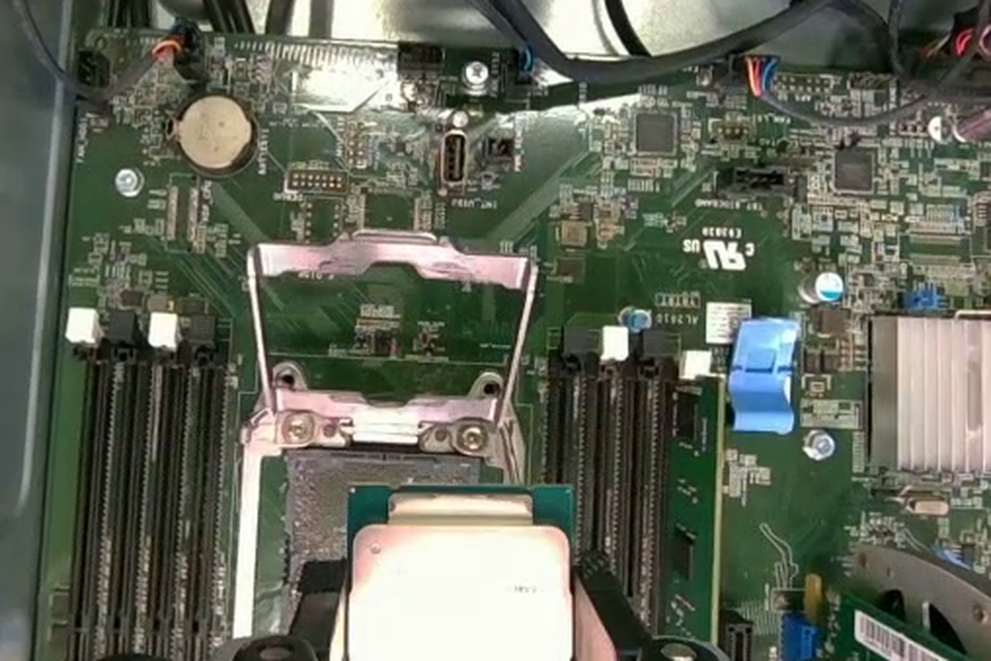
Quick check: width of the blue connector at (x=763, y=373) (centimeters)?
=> 1.8
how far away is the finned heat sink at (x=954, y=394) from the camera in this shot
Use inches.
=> 8.0
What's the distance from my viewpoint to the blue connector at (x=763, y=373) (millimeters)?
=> 211
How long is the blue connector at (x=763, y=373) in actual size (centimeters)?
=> 3.1
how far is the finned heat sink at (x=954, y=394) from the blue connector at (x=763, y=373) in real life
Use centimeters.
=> 4.9
